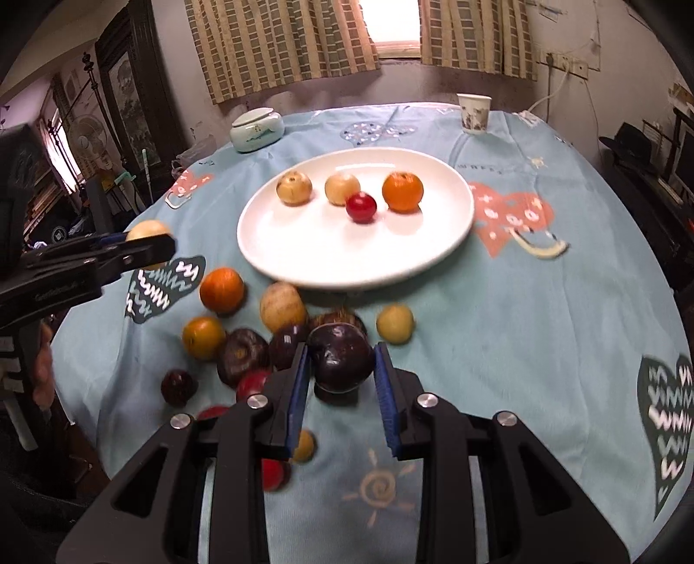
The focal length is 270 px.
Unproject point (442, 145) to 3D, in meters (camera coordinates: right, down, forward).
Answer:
(0.175, -0.245, 0.405)

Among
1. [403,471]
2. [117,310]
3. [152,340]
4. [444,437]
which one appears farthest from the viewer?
[117,310]

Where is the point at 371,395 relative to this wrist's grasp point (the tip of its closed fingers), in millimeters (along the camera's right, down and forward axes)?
(18, 39, 39)

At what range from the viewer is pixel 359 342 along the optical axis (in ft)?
0.37

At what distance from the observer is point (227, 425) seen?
61mm

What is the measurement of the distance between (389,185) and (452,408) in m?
0.24

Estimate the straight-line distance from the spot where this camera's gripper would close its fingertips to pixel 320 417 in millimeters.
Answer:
65

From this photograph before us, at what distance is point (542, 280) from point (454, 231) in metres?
0.10

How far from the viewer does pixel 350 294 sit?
8.91 inches

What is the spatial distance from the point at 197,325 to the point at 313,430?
122 millimetres

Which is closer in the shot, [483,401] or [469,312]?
[483,401]

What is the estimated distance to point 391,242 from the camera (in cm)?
25.4

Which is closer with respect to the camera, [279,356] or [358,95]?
[279,356]

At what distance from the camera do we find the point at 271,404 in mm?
73

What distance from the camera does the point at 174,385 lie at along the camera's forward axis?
17.4cm

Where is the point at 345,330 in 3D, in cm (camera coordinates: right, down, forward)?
(0.1, 2.1, 11.7)

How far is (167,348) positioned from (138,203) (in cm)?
206.7

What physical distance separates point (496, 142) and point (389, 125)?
23.5 cm

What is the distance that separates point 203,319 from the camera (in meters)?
0.20

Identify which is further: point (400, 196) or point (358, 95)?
point (358, 95)

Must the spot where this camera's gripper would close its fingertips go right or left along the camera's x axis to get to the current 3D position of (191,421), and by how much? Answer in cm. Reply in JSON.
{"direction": "left", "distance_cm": 4.5}

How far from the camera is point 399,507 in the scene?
114 mm

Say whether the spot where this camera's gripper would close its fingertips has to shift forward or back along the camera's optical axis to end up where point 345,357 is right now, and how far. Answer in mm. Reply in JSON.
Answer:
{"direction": "back", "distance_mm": 22}

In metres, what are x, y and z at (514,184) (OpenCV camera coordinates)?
(0.235, -0.137, 0.293)

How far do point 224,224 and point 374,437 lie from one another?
33.2 cm

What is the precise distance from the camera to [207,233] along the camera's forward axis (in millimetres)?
343

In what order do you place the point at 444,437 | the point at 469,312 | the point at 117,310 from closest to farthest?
the point at 444,437, the point at 469,312, the point at 117,310
